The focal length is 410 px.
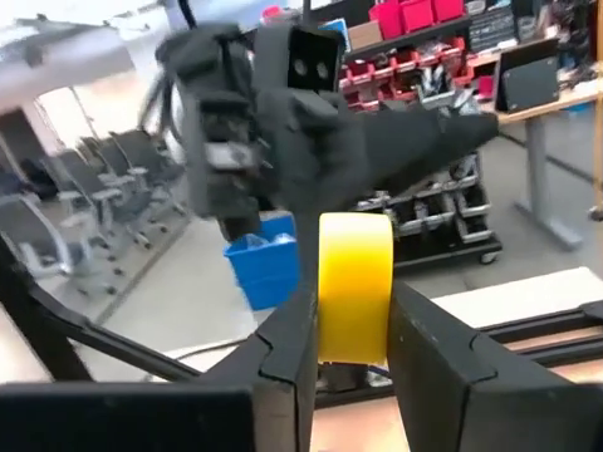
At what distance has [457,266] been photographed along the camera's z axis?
2199mm

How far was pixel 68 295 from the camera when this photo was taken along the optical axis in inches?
135.16

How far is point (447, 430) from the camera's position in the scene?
64 millimetres

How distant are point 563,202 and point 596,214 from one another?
99.6 cm

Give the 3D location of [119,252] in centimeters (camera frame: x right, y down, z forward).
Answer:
(-174.0, 26.0, 391.5)

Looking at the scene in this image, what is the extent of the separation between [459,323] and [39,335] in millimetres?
580

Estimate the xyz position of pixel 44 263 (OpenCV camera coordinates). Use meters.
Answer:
(-1.974, 0.285, 3.135)

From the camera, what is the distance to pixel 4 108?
4425 millimetres

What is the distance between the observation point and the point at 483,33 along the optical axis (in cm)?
410.4

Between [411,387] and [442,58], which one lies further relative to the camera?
[442,58]

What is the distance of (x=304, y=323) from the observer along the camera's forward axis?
0.257 ft

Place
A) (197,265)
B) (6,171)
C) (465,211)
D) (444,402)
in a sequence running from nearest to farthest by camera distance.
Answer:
(444,402) < (465,211) < (197,265) < (6,171)

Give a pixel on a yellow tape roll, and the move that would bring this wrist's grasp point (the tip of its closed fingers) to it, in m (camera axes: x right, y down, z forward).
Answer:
(354,288), offset (0.000, -0.004, -0.013)

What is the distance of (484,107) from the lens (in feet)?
6.755

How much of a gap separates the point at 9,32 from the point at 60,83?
24.88 inches

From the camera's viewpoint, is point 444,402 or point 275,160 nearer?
point 444,402

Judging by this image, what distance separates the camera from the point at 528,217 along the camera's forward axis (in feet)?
8.067

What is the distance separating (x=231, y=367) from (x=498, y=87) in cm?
209.9
